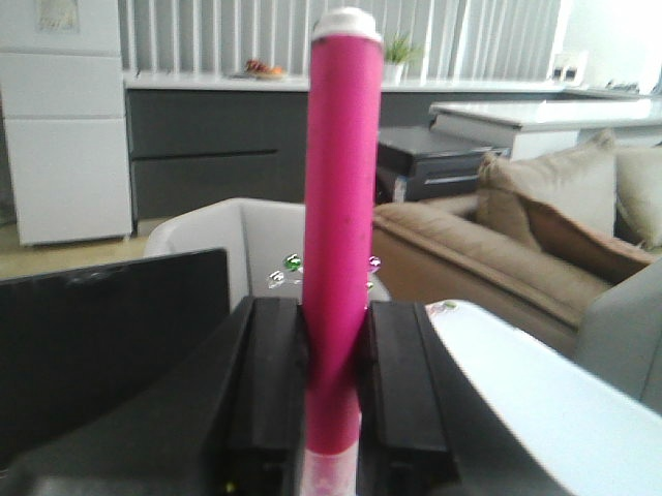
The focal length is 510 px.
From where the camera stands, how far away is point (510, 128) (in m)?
2.21

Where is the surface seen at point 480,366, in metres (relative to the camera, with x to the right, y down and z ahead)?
(0.232, 0.221, 0.797)

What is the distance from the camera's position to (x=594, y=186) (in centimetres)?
198.5

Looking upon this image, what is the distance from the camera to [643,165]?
7.321 feet

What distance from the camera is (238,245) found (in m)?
0.99

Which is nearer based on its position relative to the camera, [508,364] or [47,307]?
[47,307]

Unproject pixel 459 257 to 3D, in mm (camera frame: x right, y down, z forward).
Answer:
(380, 97, 1507)

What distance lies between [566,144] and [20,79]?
2745 mm

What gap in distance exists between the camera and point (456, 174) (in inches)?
80.97

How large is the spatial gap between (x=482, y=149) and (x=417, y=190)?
0.38 metres

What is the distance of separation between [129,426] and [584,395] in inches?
32.05

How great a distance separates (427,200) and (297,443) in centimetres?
193.4

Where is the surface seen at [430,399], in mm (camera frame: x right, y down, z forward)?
(16, 28, 82)

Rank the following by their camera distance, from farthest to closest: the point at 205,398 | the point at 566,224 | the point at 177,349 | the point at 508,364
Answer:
1. the point at 566,224
2. the point at 508,364
3. the point at 177,349
4. the point at 205,398

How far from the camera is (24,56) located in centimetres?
264.0

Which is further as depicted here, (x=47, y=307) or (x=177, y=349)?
(x=177, y=349)

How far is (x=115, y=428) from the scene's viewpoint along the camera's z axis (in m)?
0.07

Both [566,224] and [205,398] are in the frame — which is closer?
[205,398]

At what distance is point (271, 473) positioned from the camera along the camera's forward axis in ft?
0.25

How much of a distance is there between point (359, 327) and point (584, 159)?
84.54 inches

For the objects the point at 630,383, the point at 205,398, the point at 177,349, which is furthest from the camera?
the point at 630,383

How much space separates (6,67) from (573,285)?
9.219ft

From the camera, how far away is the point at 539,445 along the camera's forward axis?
0.64 m
